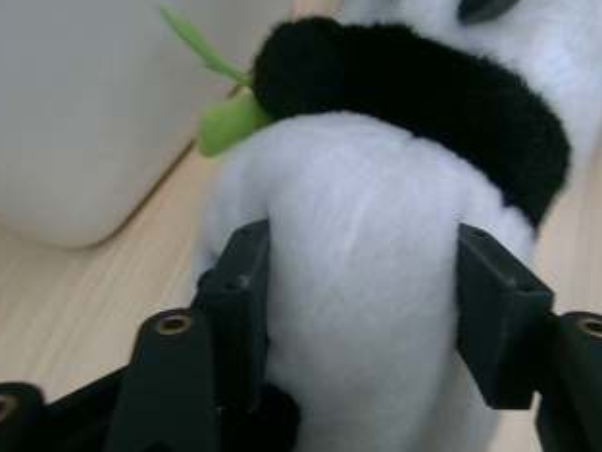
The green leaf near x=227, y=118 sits 4.7 inches from the camera.
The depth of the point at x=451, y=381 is 3.4 inches.
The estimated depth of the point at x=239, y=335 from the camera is 2.8 inches.
